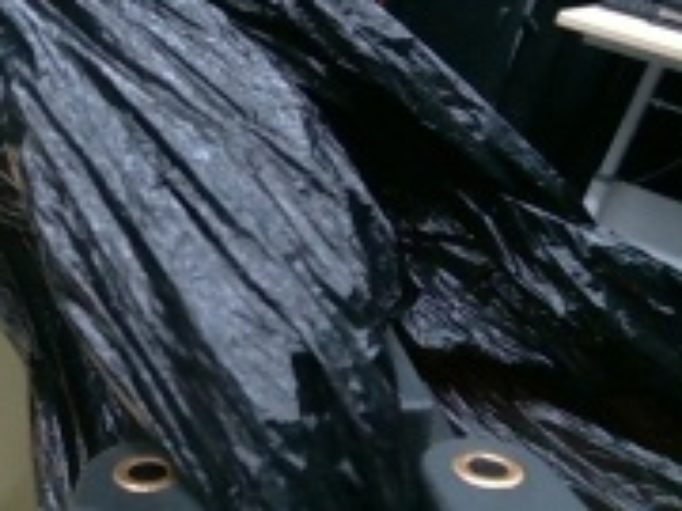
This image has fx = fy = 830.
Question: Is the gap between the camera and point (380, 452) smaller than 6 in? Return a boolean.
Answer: true

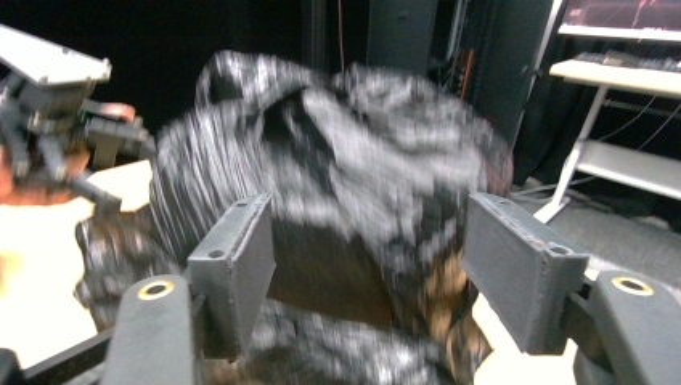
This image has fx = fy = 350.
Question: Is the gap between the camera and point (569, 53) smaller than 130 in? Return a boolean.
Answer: true

